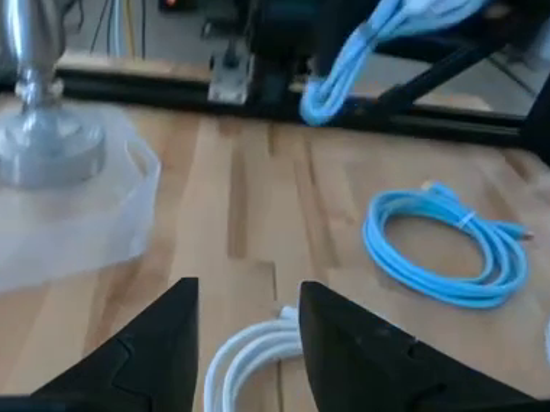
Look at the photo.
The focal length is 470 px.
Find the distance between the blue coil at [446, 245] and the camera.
47.6 centimeters
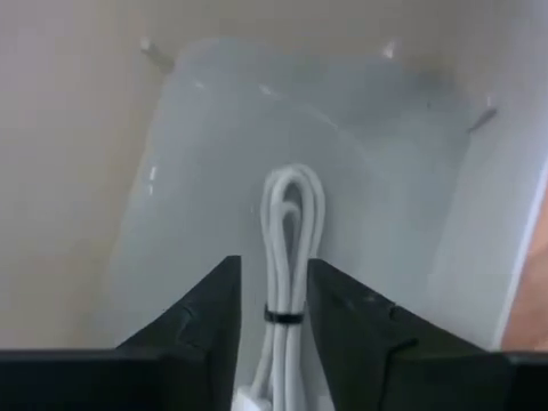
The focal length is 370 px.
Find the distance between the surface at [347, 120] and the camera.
16.4 centimeters
